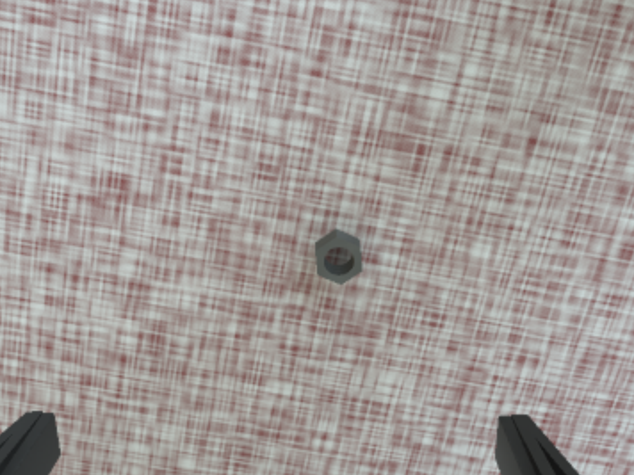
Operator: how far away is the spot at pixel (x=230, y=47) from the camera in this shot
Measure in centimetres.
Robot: ~14.8cm.
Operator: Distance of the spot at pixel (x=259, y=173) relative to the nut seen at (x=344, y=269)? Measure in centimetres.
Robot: ~3.7cm.
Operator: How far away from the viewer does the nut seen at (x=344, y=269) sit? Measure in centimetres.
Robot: ~16.8cm.
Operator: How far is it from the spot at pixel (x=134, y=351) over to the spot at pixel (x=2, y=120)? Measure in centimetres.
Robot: ~7.9cm.
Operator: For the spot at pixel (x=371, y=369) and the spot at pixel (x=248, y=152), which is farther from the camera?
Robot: The spot at pixel (x=371, y=369).
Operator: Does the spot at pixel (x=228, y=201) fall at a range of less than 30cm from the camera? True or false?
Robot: True.
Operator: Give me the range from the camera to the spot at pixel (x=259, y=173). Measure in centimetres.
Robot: ~16.1cm.
